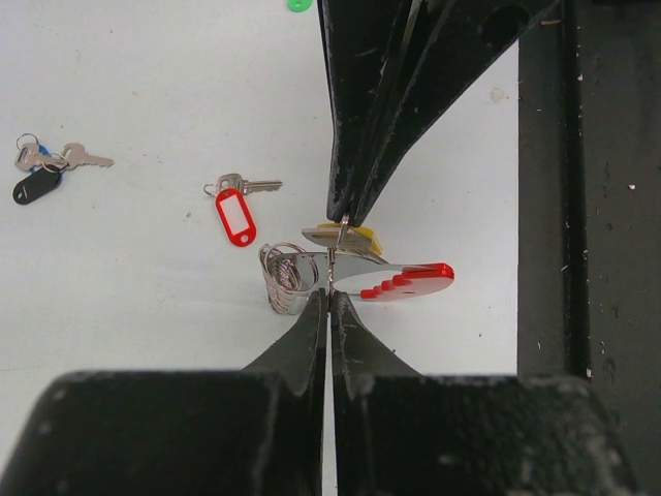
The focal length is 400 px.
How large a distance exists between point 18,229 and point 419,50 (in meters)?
0.387

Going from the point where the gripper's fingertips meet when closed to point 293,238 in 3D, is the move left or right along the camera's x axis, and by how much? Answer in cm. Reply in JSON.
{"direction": "left", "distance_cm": 2.8}

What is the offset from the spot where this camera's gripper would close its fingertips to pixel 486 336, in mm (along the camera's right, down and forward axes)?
(104, 39, 118)

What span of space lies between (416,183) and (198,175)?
17.5 cm

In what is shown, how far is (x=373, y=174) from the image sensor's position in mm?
115

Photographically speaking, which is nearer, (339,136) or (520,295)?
(339,136)

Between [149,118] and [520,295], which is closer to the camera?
[520,295]

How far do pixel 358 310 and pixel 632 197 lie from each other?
0.663 feet

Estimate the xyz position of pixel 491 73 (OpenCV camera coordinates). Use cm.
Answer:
(12.2, -13.8, 31.2)

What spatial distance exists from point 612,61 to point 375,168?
294 mm

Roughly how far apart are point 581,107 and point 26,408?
1.546 feet

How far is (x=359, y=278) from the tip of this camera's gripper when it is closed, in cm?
13.5

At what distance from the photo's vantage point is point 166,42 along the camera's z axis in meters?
0.367

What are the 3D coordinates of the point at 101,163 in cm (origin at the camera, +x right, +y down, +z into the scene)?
(-19.9, -7.5, 34.3)

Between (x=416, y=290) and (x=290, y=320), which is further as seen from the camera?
(x=290, y=320)

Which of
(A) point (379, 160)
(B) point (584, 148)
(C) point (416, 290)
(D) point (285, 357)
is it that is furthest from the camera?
(B) point (584, 148)

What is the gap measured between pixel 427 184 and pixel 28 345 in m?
0.333

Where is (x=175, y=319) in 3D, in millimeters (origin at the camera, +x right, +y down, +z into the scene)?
(-119, 52, 302)

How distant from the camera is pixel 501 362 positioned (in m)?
0.262

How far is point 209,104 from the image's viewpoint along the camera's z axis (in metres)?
0.344

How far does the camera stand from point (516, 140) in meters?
0.297

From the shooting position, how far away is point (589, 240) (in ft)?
0.890

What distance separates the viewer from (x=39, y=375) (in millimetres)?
307

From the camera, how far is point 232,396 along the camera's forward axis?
0.034m

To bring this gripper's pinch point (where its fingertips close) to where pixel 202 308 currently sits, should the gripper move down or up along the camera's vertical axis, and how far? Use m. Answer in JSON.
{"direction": "down", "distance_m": 0.025}

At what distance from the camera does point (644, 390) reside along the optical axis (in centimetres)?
24.4

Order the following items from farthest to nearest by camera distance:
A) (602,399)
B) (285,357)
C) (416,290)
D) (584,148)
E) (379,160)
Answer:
(584,148) → (602,399) → (416,290) → (379,160) → (285,357)
